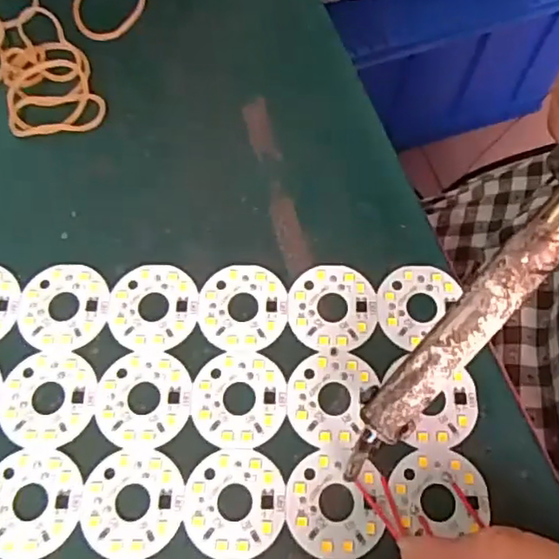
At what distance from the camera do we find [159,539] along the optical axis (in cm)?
18.4

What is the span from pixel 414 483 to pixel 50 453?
11.3cm

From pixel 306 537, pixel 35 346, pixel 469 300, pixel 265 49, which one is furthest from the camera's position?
pixel 265 49

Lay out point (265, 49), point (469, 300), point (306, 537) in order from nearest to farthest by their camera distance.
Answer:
point (469, 300) → point (306, 537) → point (265, 49)

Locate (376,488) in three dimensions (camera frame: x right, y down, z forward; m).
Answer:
(0.030, 0.063, 0.187)

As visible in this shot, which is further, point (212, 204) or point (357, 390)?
point (212, 204)

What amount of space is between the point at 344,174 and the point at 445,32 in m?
0.734

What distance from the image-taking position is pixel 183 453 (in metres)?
0.193

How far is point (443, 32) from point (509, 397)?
2.567 feet

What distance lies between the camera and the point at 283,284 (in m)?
0.211

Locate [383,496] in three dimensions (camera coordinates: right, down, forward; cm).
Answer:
(3.2, 6.5, 18.6)

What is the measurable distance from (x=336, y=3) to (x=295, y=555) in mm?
850

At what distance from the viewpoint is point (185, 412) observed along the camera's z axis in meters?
0.197

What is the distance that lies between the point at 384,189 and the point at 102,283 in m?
0.108

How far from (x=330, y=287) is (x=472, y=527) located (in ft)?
0.282

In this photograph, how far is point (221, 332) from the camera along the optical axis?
20.6 centimetres

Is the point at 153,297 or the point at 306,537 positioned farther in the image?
the point at 153,297

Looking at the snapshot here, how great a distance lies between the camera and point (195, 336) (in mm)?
206

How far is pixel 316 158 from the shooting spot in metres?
0.229

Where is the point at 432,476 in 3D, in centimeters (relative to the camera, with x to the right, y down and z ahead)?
(4.8, 6.1, 18.8)

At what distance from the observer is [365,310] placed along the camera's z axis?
207 millimetres

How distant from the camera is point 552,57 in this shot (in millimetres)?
964

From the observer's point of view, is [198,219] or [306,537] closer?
[306,537]
